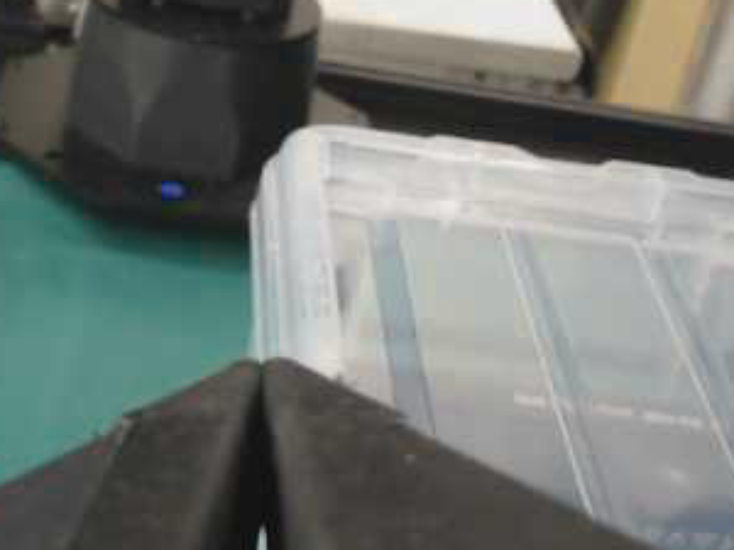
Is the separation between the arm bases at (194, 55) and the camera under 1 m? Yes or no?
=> yes
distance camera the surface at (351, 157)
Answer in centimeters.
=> I'd estimate 49.1 cm.
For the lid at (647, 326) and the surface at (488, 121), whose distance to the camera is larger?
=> I'd go with the surface at (488, 121).
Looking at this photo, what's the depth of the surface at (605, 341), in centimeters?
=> Depth: 53.0 cm.
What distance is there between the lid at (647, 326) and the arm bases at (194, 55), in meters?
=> Just about 0.321 m.
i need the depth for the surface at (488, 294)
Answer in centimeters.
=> I'd estimate 51.6 cm.
